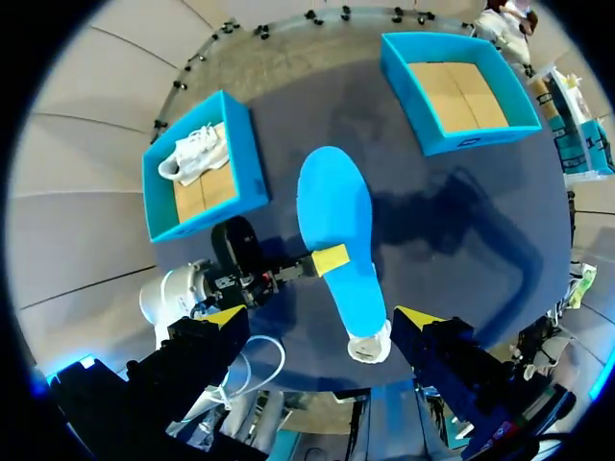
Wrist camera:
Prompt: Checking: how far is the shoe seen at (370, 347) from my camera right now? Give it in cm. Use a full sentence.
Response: The distance between the lens and the shoe seen at (370, 347) is 37.6cm.

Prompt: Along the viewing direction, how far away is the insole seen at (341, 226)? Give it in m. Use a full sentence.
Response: The z-distance from the camera to the insole seen at (341, 226) is 0.229m.

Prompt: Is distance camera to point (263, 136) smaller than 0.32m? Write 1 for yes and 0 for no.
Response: 0

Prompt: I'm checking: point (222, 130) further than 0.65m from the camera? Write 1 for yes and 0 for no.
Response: 0

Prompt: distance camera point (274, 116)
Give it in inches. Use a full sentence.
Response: The camera sees point (274, 116) at a depth of 18.9in.

